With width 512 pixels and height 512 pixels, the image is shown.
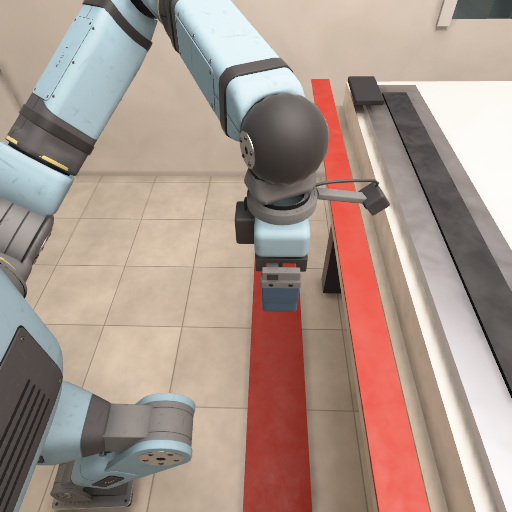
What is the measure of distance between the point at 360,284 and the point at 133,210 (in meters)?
1.681

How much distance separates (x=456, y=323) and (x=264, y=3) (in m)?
1.570

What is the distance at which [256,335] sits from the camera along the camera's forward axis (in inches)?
58.32

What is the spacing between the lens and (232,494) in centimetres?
113.1

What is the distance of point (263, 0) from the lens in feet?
5.123

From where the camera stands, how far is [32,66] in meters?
1.787

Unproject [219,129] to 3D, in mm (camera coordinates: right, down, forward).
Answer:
(-192, -666, 1995)

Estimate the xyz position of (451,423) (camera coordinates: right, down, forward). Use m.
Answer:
(0.229, 0.196, 0.444)

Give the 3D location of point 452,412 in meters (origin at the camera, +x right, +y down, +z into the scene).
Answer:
(0.235, 0.187, 0.453)

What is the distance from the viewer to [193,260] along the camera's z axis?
5.806ft

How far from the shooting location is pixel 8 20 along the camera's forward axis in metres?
1.647

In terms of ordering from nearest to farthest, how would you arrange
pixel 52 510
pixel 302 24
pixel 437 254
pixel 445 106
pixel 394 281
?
pixel 437 254 < pixel 394 281 < pixel 445 106 < pixel 52 510 < pixel 302 24

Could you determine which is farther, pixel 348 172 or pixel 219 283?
pixel 219 283

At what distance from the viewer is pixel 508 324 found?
1.643 ft

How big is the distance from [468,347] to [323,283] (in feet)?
3.704

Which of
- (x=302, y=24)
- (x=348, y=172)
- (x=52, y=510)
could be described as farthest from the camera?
(x=302, y=24)

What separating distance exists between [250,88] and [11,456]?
0.490 m

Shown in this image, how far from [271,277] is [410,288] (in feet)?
0.976

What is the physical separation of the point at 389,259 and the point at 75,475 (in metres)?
0.877

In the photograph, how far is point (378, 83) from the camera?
3.499 ft

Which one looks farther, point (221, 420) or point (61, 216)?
point (61, 216)

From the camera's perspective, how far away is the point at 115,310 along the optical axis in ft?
5.205
